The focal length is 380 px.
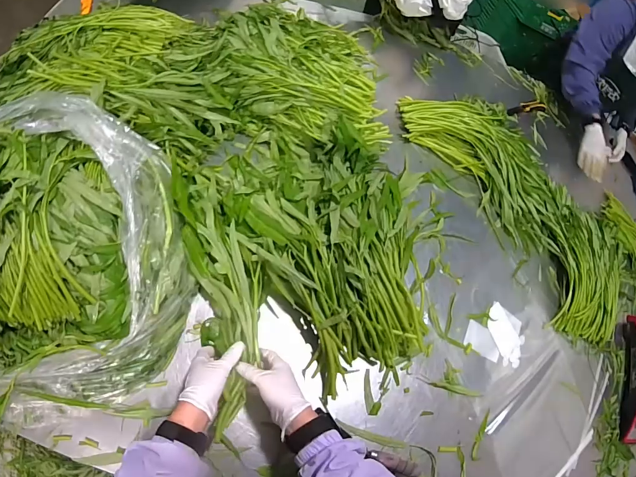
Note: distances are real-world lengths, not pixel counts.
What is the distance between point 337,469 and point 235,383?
0.20 m

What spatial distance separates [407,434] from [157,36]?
36.22 inches

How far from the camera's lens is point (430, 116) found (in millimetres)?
814

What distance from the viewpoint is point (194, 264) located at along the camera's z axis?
57.0 centimetres

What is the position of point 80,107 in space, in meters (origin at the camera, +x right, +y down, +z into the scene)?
(-0.366, -0.217, 0.496)

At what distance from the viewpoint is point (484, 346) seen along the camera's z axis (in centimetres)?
66.1

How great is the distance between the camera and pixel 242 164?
709 millimetres

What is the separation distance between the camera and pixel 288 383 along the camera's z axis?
48.2 centimetres

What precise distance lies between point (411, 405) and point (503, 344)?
238 mm

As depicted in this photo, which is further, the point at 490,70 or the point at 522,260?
the point at 490,70

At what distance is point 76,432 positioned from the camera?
0.45 m

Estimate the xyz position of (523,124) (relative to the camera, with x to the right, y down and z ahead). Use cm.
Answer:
(62.5, -33.1, 98.4)

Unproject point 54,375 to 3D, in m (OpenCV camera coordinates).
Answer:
(-0.373, 0.201, 0.429)

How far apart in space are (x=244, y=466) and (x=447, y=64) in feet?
3.78

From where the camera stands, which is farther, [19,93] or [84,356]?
[19,93]

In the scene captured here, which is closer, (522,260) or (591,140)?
(522,260)

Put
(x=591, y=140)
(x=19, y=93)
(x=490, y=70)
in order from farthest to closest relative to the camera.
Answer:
(x=490, y=70), (x=591, y=140), (x=19, y=93)

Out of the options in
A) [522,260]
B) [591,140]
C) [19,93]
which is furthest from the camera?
[591,140]

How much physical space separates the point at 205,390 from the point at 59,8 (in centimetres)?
135.7

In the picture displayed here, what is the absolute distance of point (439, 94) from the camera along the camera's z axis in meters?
0.98

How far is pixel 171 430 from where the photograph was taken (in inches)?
15.17

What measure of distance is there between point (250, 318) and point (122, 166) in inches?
11.85

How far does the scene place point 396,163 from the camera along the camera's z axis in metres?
0.80
